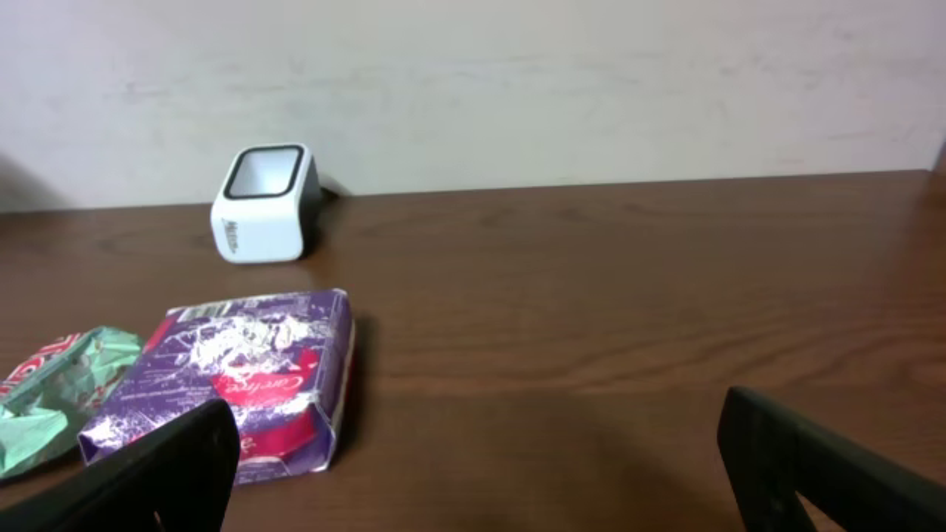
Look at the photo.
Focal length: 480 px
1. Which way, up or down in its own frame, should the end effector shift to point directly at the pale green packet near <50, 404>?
Move the gripper down.
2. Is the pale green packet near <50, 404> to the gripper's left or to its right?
Left, as far as I can tell.
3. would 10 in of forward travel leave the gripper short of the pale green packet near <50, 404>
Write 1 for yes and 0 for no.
0
